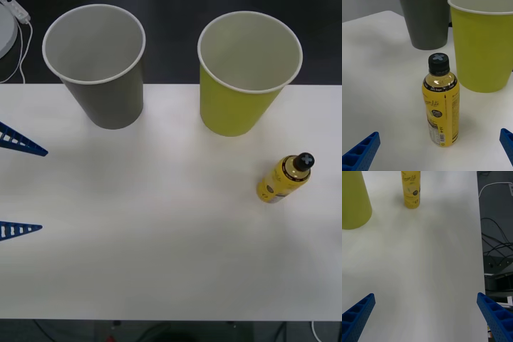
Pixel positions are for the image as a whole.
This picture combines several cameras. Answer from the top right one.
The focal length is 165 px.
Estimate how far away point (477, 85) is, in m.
0.454
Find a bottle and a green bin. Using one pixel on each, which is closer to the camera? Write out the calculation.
Bottle: pixel (441, 100), depth ≈ 25.5 cm
Green bin: pixel (493, 40), depth ≈ 34.5 cm
Depths: 25.5 < 34.5
Closer: bottle
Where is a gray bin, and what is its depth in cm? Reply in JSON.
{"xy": [424, 11], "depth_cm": 54.9}
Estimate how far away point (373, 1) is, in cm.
178.3
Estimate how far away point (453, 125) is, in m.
0.314
